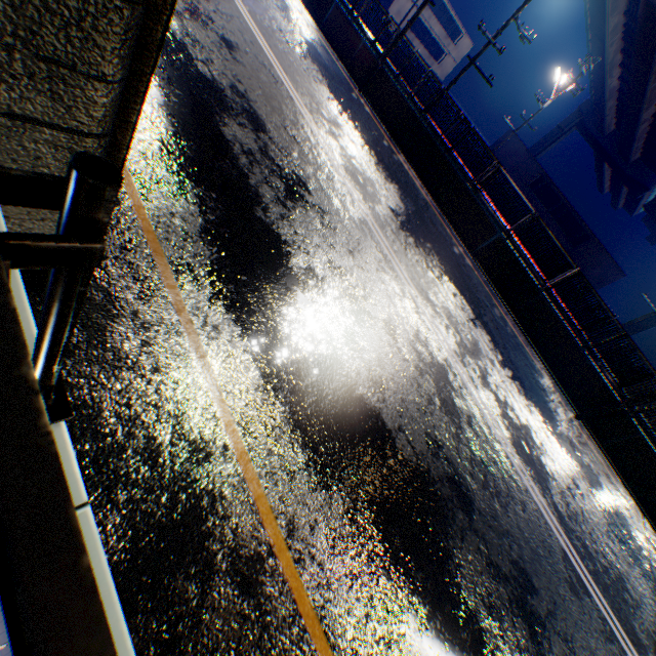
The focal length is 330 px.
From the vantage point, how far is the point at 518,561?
5.40 meters

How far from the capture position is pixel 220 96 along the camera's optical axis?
6.67 metres

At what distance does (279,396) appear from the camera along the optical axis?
3.96 m

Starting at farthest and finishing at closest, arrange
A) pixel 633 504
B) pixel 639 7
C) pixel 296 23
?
pixel 639 7
pixel 296 23
pixel 633 504

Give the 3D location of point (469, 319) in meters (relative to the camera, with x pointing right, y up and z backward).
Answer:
(4.21, 0.26, -9.72)

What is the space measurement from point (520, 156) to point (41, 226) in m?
42.8

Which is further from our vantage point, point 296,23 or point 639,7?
point 639,7

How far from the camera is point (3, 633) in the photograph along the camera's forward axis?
38.5ft

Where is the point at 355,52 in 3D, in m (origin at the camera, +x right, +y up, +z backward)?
(1.29, 13.12, -15.63)

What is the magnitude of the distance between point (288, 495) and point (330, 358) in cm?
201

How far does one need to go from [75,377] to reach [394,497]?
3848 millimetres

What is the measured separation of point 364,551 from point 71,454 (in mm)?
3334

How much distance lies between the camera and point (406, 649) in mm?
3414

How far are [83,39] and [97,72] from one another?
0.16m

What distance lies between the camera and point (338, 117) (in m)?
11.3

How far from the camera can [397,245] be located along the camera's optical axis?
8.88 m

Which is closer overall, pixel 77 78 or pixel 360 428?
pixel 77 78

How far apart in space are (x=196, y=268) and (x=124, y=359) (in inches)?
59.3

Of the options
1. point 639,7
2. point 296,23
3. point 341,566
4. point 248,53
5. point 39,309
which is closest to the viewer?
point 39,309

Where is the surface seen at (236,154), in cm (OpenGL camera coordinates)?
(-167, 317, -598)

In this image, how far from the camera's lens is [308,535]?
334 cm

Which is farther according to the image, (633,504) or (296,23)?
(296,23)

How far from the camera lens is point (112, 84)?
74.5 inches
